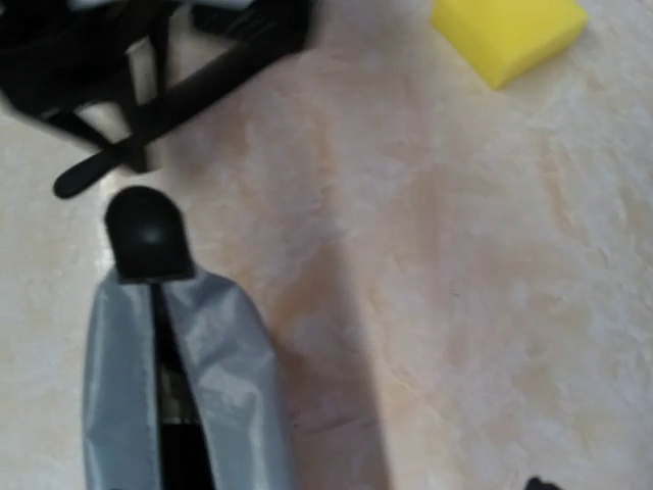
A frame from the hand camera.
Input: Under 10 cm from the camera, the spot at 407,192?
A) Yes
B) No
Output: B
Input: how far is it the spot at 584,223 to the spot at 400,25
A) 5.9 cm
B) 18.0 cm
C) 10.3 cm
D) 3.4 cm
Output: B
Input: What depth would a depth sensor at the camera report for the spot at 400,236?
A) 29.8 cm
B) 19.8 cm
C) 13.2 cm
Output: A
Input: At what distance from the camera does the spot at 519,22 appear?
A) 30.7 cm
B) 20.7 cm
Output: A
